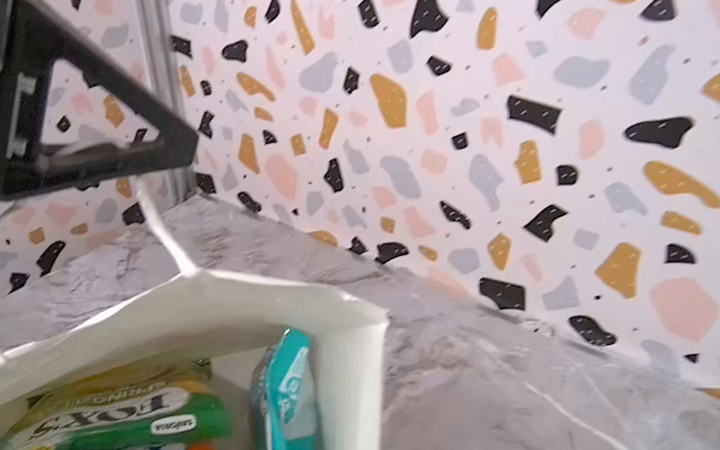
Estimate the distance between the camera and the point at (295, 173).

770 millimeters.

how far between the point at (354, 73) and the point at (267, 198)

234 millimeters.

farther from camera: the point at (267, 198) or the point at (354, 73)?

The point at (267, 198).

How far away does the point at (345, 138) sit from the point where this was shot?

703 millimeters.

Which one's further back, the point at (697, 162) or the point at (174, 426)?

The point at (697, 162).

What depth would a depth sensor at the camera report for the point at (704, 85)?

489 millimeters.

